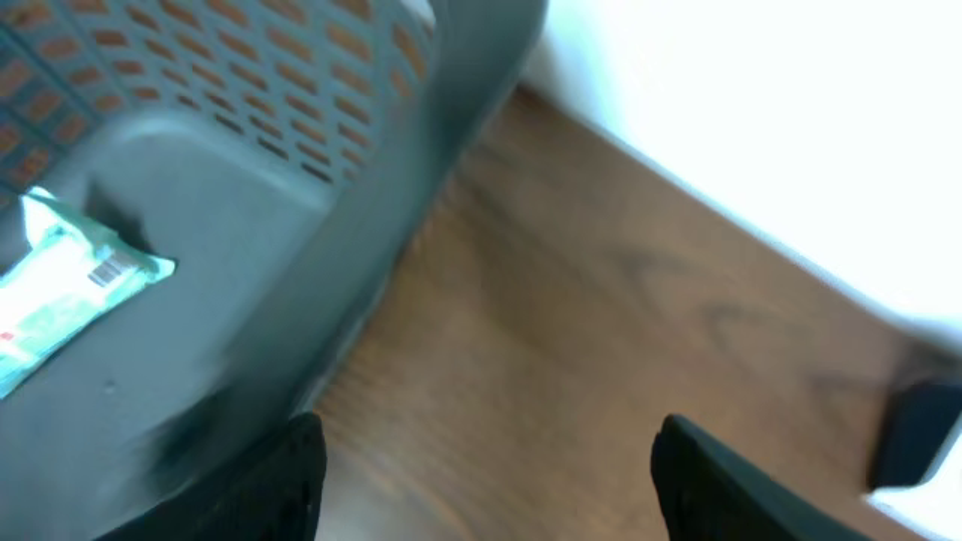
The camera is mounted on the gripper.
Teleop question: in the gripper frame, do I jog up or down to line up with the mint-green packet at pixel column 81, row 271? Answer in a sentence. For pointing at the mint-green packet at pixel column 81, row 271, the required vertical shift in the gripper frame is down.
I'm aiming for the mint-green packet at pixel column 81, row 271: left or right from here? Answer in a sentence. For alignment with the mint-green packet at pixel column 81, row 271, the direction of travel is left.
